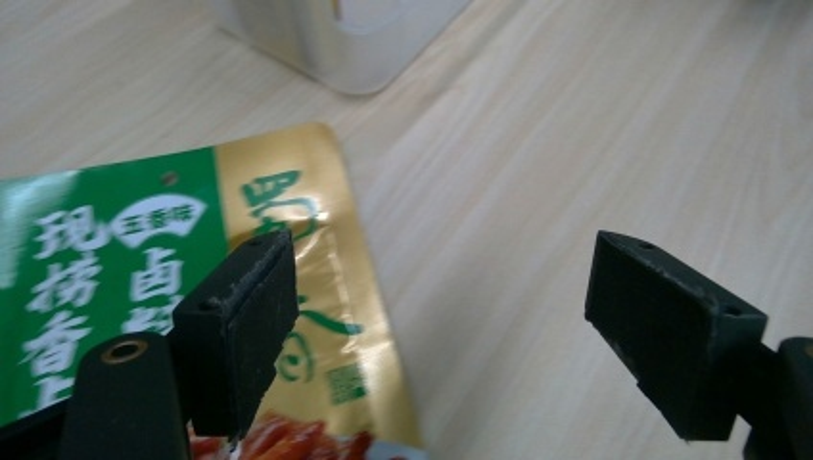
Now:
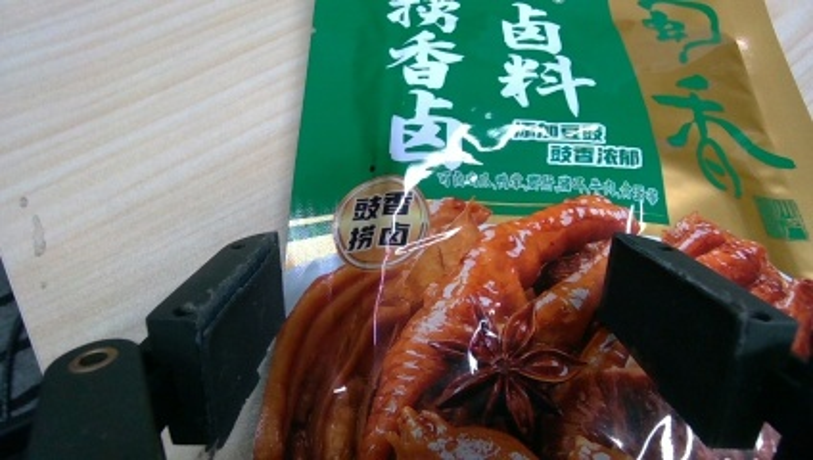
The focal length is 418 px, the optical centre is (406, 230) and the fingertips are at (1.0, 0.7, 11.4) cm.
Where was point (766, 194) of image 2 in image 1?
[338, 364]
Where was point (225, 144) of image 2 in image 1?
out of view
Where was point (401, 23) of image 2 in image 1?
[40, 310]
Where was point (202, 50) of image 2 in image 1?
out of view
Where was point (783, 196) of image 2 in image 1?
[352, 360]
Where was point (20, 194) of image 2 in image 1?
out of view
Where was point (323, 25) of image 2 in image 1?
out of view
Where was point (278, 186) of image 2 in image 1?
out of view
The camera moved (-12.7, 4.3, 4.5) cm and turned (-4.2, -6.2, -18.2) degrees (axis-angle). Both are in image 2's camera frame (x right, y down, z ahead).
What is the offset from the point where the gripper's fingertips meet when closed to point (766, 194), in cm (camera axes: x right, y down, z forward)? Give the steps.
In image 1: (338, 364)
Lens distortion: small
Without the rotation = (338, 364) rotated by (4.2, 6.2, 18.2) degrees = (352, 310)
Parallax in x = 352 − 766 = -414 px
Pixels from centre = 352 − 406 = -54 px
Depth = (focal length × move right − pixels from centre × move ahead) / parallax = (418 × (-12.7) − (-54) × 4.5) / (-414) = (-5308.6 − (-243)) / (-414) = -5065.6 / (-414) = 12.2 cm
Right of the camera = (x − centre x) × depth / focal length = (766 − 406) × 12.2 / 418 = 10.5 cm
Down from the camera = (y − centre y) × depth / focal length = (194 − 230) × 12.2 / 418 = -1.1 cm
Offset = (right, down, depth) − fingertips = (10.5, -1.1, 12.2) − (1.0, 0.7, 11.4) = (9.5, -1.8, 0.8) cm
Is that point where the fingertips would close? no
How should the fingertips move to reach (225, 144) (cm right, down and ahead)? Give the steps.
In image 1: out of view, so can't triangulate
Depth ≈ 12.8 cm
Right of the camera = (x − centre x) × depth / focal length = (225 − 406) × 12.8 / 418 = -5.5 cm
Down from the camera = (y − centre y) × depth / focal length = (144 − 230) × 12.8 / 418 = -2.6 cm
Offset = (right, down, depth) − fingertips = (-5.5, -2.6, 12.8) − (1.0, 0.7, 11.4) = (-6.5, -3.3, 1.4) cm
Is that point where the fingertips would close? no
